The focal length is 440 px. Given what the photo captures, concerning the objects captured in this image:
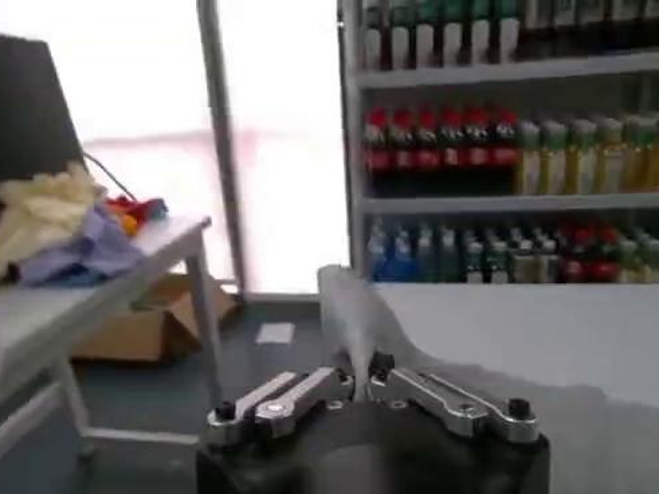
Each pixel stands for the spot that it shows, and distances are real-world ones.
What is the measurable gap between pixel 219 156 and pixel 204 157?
10.7cm

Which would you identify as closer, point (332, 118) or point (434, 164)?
point (434, 164)

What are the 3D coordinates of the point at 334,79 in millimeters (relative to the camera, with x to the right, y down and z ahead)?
(23, -704, 1875)

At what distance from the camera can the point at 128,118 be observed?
2.108 metres

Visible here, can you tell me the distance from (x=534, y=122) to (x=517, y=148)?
0.128 m

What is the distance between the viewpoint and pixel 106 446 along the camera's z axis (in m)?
1.451

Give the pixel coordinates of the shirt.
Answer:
(364, 322)

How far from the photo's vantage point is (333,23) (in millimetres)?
1800

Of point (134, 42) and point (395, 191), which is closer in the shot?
point (395, 191)

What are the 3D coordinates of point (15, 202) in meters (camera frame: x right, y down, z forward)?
(-0.545, -0.078, 0.766)

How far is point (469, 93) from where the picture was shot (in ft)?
4.975

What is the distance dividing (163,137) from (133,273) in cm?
152.4

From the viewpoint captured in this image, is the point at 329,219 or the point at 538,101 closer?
the point at 538,101

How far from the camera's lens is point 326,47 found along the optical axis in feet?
6.038

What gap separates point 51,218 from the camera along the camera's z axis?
0.717 meters

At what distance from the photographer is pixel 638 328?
1.521 ft

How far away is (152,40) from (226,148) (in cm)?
55.9

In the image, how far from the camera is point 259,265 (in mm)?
2237
